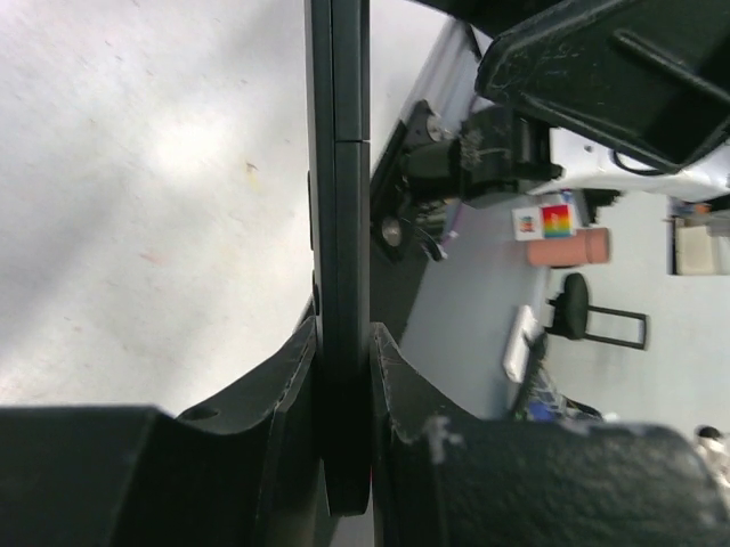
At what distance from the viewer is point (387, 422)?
0.231 feet

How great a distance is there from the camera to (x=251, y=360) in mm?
318

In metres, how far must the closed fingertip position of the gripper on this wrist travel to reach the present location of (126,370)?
0.164

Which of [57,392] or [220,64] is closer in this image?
[57,392]

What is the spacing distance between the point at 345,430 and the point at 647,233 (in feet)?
9.842

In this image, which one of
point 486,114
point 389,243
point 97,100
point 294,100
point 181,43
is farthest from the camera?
point 389,243

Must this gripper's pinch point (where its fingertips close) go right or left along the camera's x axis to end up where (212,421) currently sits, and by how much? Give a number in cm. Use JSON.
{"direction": "left", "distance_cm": 1.8}

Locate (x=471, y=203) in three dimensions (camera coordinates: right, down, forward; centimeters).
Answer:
(10.7, -7.4, 43.9)

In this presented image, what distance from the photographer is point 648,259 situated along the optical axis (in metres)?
2.468

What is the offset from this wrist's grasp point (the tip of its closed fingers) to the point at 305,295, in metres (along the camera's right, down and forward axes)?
(-0.041, -0.003, 0.213)

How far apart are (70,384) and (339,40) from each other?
225mm

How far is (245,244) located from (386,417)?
0.262 m

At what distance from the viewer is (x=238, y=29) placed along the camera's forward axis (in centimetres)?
31.6

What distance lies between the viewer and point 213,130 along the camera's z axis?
11.71 inches

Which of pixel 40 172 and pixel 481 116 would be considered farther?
pixel 481 116

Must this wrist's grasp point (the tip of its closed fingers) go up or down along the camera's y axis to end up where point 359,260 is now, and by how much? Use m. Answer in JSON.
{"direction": "up", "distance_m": 0.021}

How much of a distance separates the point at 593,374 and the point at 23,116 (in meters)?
2.431

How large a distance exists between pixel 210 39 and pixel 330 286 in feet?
0.902

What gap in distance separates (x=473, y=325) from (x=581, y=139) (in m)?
0.309

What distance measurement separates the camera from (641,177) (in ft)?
1.300

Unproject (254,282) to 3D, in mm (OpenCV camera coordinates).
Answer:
(-77, 2, 322)

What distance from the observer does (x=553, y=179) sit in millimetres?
385

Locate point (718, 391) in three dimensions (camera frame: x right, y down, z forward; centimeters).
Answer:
(152.8, 48.5, 190.5)

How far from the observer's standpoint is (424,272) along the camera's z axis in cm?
51.8

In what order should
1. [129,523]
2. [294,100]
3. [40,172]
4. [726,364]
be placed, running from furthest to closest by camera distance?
[726,364]
[294,100]
[40,172]
[129,523]

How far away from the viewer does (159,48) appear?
0.878ft

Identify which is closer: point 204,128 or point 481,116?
point 204,128
